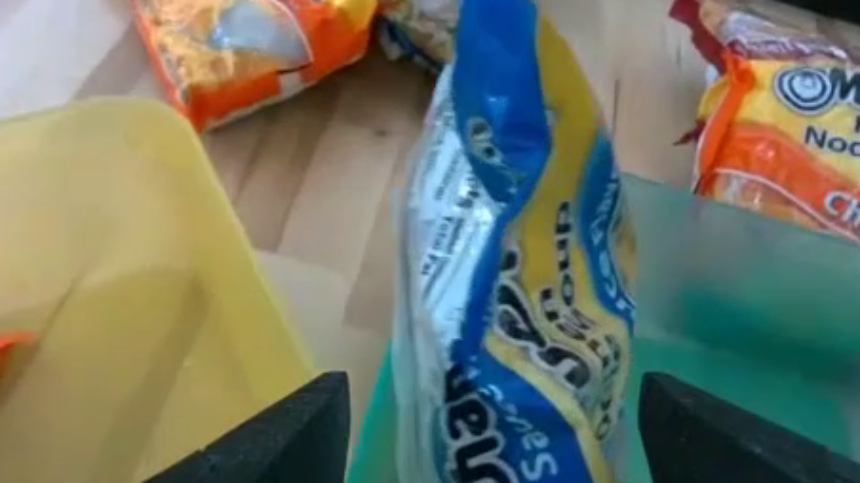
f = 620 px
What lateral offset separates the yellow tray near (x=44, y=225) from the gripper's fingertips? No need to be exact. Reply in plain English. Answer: Seen from the wrist camera, the yellow tray is offset from the fingertips by 15 centimetres to the left.
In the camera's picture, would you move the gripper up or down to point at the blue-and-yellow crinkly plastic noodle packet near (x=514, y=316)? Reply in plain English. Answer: In my own camera frame, to point at the blue-and-yellow crinkly plastic noodle packet near (x=514, y=316) I have to go up.
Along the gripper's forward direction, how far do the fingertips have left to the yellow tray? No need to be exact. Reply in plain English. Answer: The gripper's remaining advance to be level with the yellow tray is 11 centimetres.
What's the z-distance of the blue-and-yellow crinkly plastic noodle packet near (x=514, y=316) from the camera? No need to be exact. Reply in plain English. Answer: Along the camera's viewing axis, the blue-and-yellow crinkly plastic noodle packet near (x=514, y=316) is 10 centimetres out.
